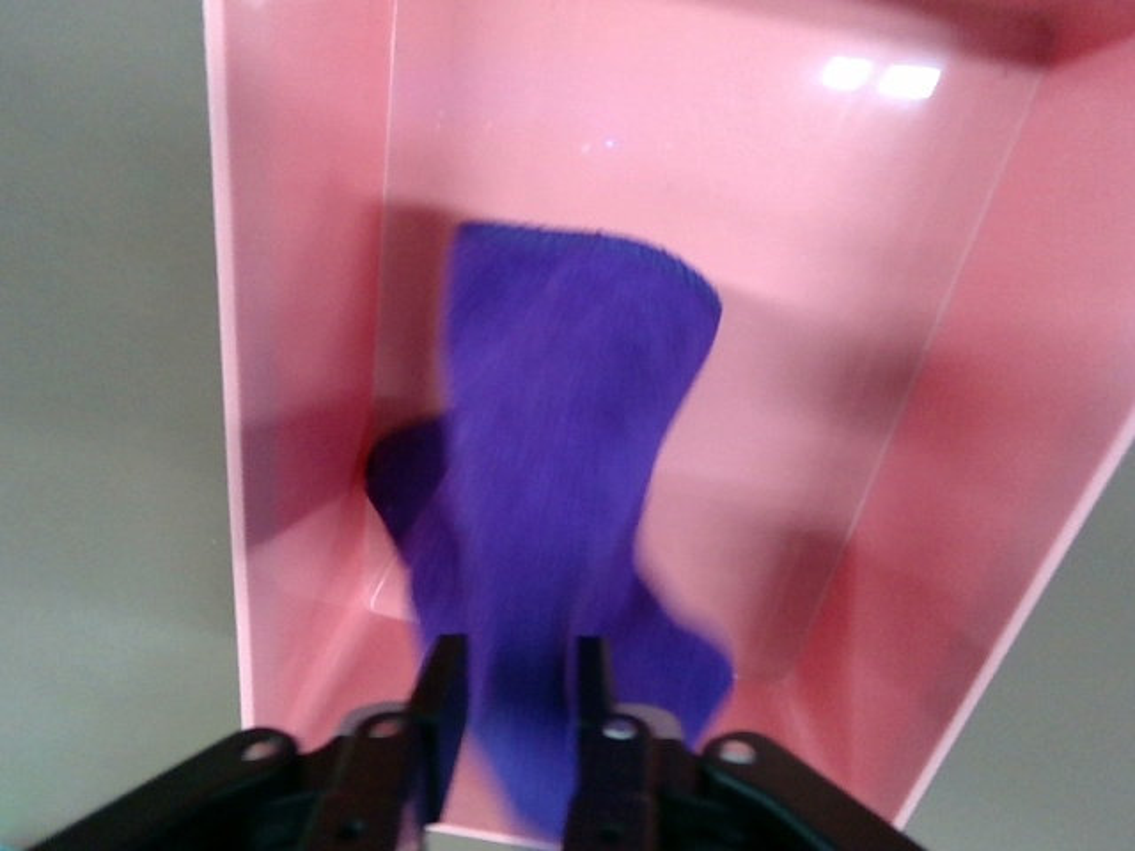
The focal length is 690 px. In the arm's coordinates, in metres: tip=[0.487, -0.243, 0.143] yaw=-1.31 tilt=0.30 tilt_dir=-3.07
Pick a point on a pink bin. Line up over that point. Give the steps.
Pink bin: at (302, 355)
Spot straight below the gripper: (526, 678)
Offset right in the image: about -0.079 m
Offset up in the image: about 0.055 m
Image right, in the arm's axes = (cos(yaw), sin(yaw)) = (cos(-1.31), sin(-1.31)) = (0.258, -0.966)
Image up, in the arm's axes = (-sin(yaw), cos(yaw)) = (0.966, 0.258)
Move = offset right * image right + offset up * image up = -0.079 * (0.258, -0.966) + 0.055 * (0.966, 0.258) = (0.033, 0.091) m
New position = tip + move = (0.487, -0.243) + (0.033, 0.091) = (0.520, -0.152) m
Distance to move = sqrt(0.033^2 + 0.091^2) = 0.097 m
Already lined up (within 0.02 m)? 0.097 >= 0.02, so no
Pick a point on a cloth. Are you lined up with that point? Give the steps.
Cloth: at (568, 481)
Spot straight below the gripper: (526, 678)
Offset right in the image: about 0.008 m
Offset up in the image: about 0.031 m
Image right, in the arm's axes = (cos(yaw), sin(yaw)) = (cos(-1.31), sin(-1.31)) = (0.258, -0.966)
Image up, in the arm's axes = (-sin(yaw), cos(yaw)) = (0.966, 0.258)
Move = offset right * image right + offset up * image up = 0.008 * (0.258, -0.966) + 0.031 * (0.966, 0.258) = (0.032, 0.000) m
New position = tip + move = (0.487, -0.243) + (0.032, 0.000) = (0.519, -0.243) m
Distance to move = sqrt(0.032^2 + 0.000^2) = 0.032 m
Lined up (within 0.02 m)? 0.032 >= 0.02, so no
